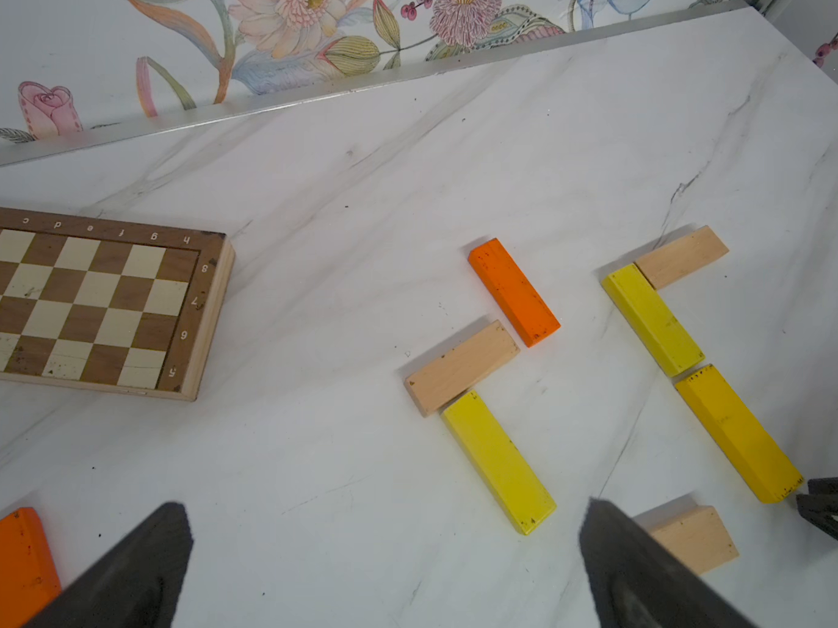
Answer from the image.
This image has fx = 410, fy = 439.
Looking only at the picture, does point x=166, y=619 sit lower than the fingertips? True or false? true
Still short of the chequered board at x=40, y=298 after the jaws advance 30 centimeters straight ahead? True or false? false
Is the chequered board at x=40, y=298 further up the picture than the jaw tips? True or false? true
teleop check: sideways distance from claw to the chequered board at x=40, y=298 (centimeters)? 25.0 left
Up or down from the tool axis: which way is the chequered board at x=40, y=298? down
